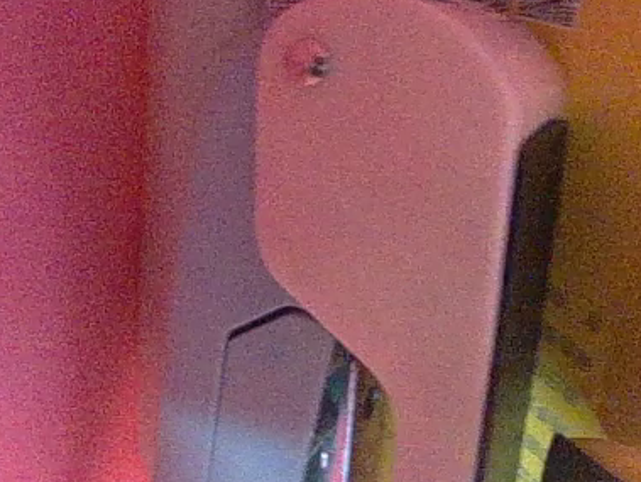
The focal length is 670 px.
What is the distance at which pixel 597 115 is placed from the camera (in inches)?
3.45

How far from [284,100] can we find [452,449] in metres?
0.052

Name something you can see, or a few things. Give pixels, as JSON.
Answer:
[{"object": "grey-blue stapler", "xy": [386, 261]}]

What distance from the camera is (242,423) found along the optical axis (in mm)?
105

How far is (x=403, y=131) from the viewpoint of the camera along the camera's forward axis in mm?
89

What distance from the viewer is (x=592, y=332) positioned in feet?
0.311

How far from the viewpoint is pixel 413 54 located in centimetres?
8.7

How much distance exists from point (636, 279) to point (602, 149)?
1.7 centimetres

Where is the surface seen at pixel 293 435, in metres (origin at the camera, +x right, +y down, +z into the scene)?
(-0.004, 0.029, 0.101)

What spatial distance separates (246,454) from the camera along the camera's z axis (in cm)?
10.6

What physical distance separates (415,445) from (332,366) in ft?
0.051

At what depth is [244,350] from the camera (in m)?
0.102

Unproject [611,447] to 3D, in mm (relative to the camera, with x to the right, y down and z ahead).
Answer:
(36, 26, 88)

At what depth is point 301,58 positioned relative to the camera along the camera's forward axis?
0.307 ft
